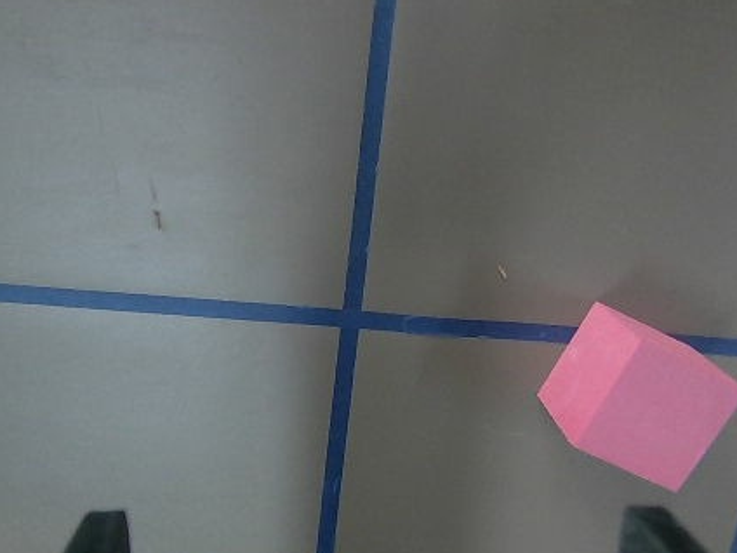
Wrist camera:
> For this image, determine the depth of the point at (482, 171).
Its depth is about 41.1 cm.
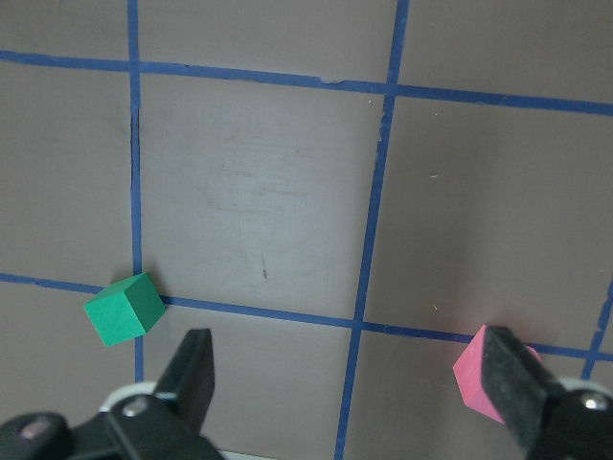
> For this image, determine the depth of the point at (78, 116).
Its depth is about 43.6 cm.
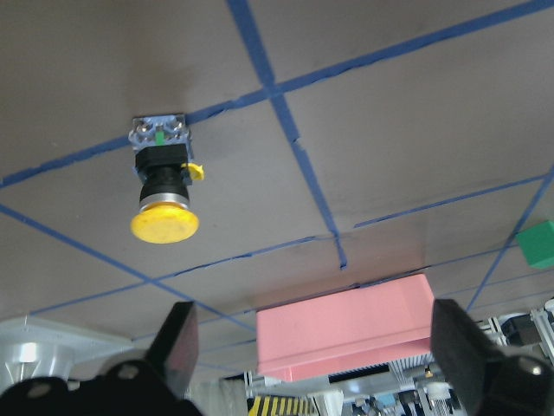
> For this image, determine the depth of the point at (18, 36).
Its depth is about 19.9 cm.
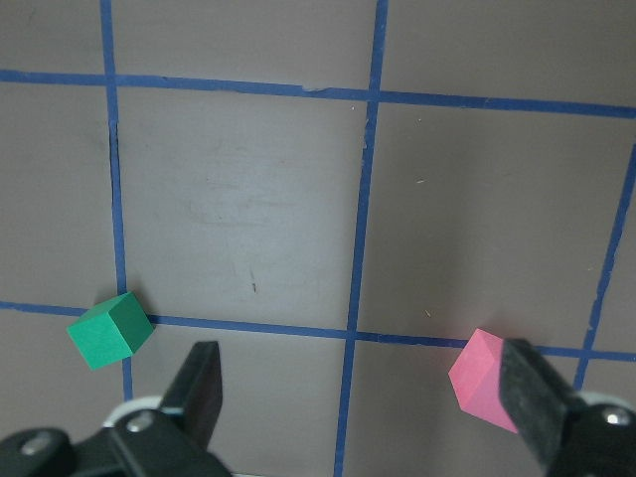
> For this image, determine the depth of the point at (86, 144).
Its depth is about 43.9 cm.
